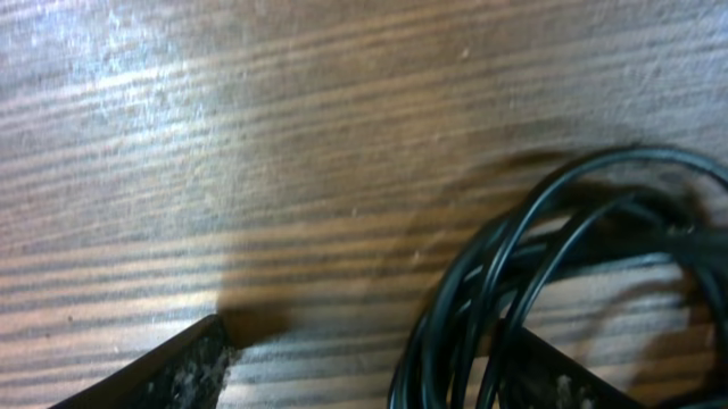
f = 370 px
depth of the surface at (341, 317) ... 3.8 inches
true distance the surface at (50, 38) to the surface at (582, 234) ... 4.9 inches
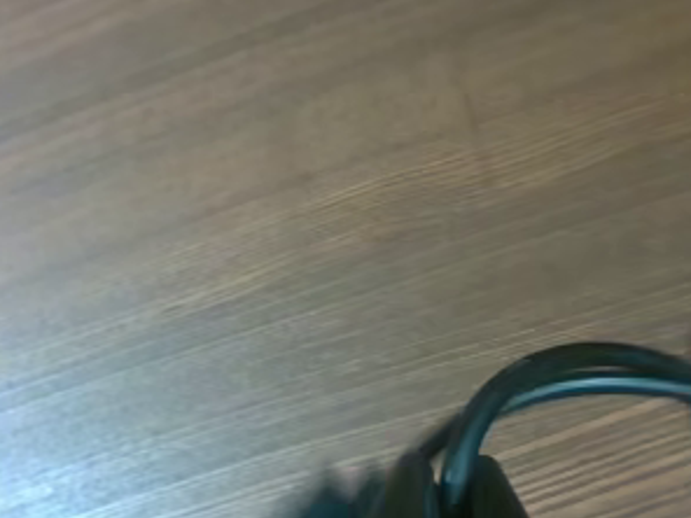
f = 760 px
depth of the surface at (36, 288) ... 17.9 inches
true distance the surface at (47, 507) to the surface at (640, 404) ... 11.7 inches
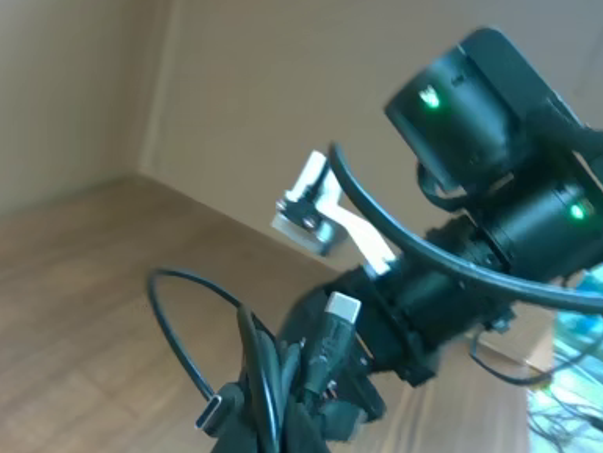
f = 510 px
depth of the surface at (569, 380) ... 93.0 inches
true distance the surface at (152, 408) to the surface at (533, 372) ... 24.4 inches
